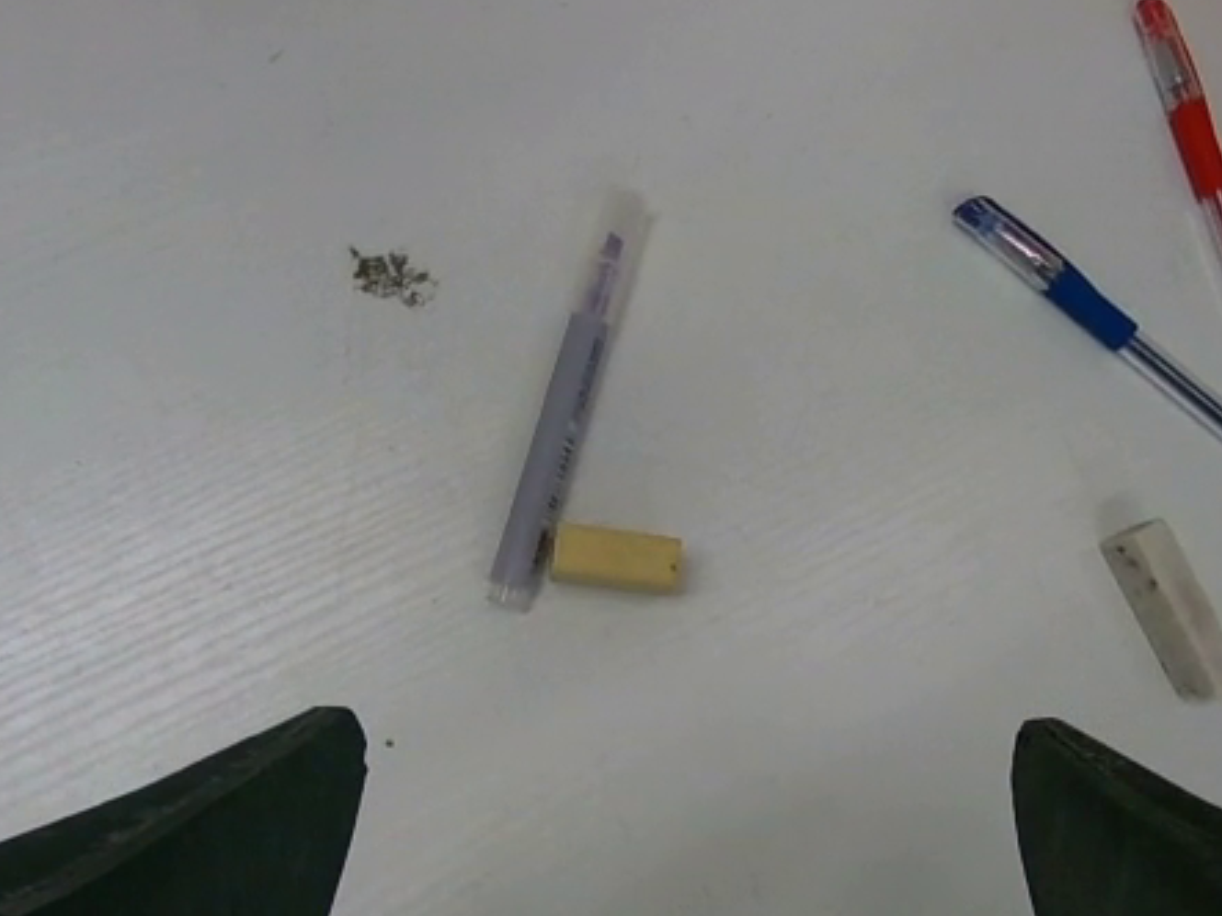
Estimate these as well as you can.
Question: how wide the beige stub at x=1146, y=555 is?
Answer: roughly 2.0 cm

Question: How far off is the beige stub at x=1146, y=555 from whoever took this picture?
Answer: roughly 30.5 cm

Question: how long is the beige stub at x=1146, y=555 actually, not in the image
Answer: roughly 5.4 cm

